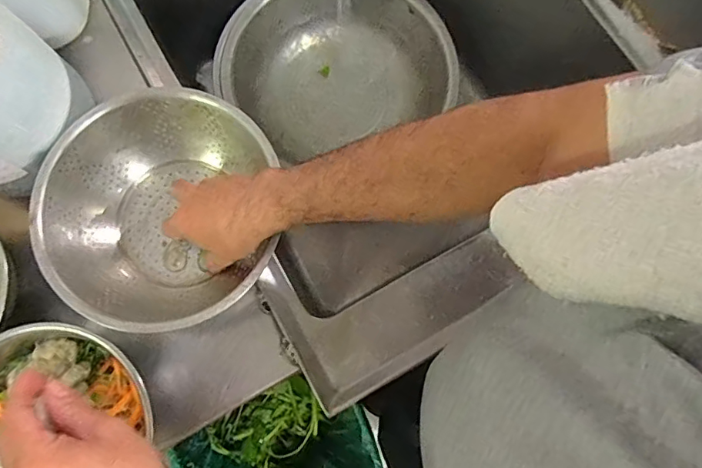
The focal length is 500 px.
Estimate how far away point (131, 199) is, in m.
0.421
